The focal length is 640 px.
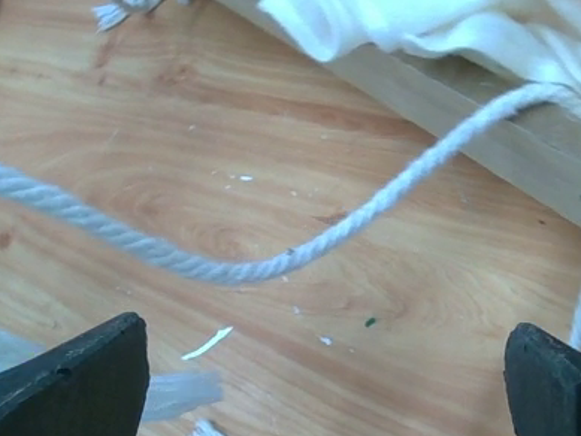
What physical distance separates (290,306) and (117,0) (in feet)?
0.998

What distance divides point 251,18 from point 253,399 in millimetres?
199

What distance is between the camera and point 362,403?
30.0 cm

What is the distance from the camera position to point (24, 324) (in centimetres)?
42.9

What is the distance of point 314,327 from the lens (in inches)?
13.05

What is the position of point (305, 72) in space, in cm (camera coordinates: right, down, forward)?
(1.1, -9.5, 42.5)

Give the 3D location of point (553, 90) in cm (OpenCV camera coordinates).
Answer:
(7.9, -3.8, 18.7)

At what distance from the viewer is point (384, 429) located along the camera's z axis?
0.949 feet

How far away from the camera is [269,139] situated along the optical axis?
0.411 metres

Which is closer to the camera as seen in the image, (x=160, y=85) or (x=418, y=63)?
(x=418, y=63)

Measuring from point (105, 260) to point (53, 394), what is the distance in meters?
0.328

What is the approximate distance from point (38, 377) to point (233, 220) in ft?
0.940

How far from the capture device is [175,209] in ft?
1.372

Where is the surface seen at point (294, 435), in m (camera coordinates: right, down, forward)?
(0.003, 0.106, 0.308)

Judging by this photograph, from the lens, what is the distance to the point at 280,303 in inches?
13.71

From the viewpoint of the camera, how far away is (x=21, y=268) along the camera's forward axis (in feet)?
1.498

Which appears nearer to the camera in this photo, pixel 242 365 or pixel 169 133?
pixel 242 365

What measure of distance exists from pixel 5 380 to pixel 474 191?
0.872 feet

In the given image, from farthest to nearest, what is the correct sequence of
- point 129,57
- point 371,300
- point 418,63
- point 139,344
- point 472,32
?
point 129,57 → point 371,300 → point 418,63 → point 472,32 → point 139,344

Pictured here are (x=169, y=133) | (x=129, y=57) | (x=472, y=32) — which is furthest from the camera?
(x=129, y=57)

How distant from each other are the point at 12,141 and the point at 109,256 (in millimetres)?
174

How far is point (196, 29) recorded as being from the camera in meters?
0.499

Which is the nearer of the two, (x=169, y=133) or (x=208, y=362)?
(x=208, y=362)
